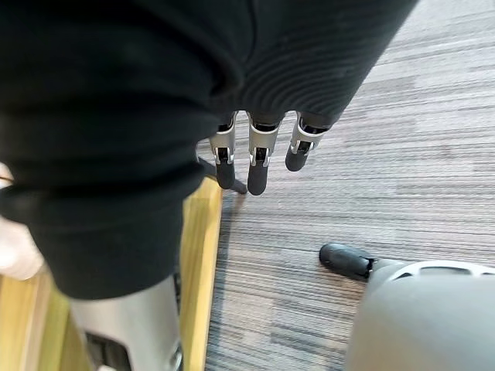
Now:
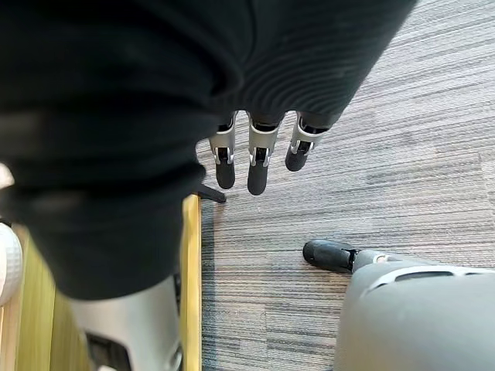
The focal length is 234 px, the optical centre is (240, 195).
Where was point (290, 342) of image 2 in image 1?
[294, 340]
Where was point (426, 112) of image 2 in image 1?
[470, 127]
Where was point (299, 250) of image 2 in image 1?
[315, 252]
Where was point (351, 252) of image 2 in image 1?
[370, 260]
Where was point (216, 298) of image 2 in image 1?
[226, 287]
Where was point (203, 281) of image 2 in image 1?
[216, 269]
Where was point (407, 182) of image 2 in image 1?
[439, 197]
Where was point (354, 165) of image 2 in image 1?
[385, 172]
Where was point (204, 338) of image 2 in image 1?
[210, 324]
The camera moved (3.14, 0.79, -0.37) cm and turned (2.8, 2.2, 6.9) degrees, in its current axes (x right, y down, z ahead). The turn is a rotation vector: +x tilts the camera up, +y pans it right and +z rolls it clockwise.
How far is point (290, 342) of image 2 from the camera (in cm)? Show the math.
In image 1: (294, 340)
Lens distortion: small
With the camera's turn undone = (294, 340) rotated by (-2.8, -2.2, -6.9) degrees = (304, 348)
Parallax in x = 304 - 290 = 14 px
Pixels from centre = 304 - 240 = 64 px
Depth = (focal length × move right - pixels from centre × move ahead) / parallax = (234 × 3.14 - 64 × (-0.37)) / 14 = (734.76 - (-23.68)) / 14 = 758.44 / 14 = 54.2 cm
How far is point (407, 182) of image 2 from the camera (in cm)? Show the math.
In image 1: (439, 197)
Lens distortion: small
With the camera's turn undone = (439, 197) rotated by (-2.8, -2.2, -6.9) degrees = (423, 186)
Parallax in x = 423 - 407 = 16 px
Pixels from centre = 423 - 240 = 183 px
Depth = (focal length × move right - pixels from centre × move ahead) / parallax = (234 × 3.14 - 183 × (-0.37)) / 16 = (734.76 - (-67.71)) / 16 = 802.47 / 16 = 50.2 cm
